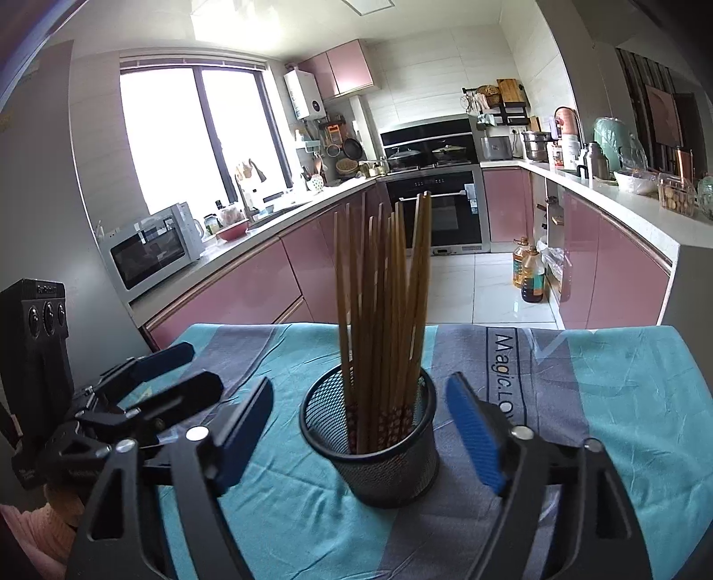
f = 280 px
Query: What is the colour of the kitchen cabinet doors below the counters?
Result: Pink
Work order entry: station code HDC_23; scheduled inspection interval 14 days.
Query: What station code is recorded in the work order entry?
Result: The station code recorded in the work order entry is HDC_23.
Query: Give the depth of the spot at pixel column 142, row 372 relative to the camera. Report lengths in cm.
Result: ~16.1 centimeters
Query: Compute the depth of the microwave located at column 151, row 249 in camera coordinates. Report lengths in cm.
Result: ~77.1 centimeters
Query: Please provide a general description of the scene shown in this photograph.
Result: The photograph shows a kitchen with fitted cabinets, pale counters, a bright window and a built-in oven beneath a cooktop. In the foreground, a mesh container of thin wooden sticks stands on a striped cloth, with black gripper jaws on either side. Various kitchen items are arranged along the counters.
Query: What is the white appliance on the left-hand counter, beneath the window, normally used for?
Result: Heating food
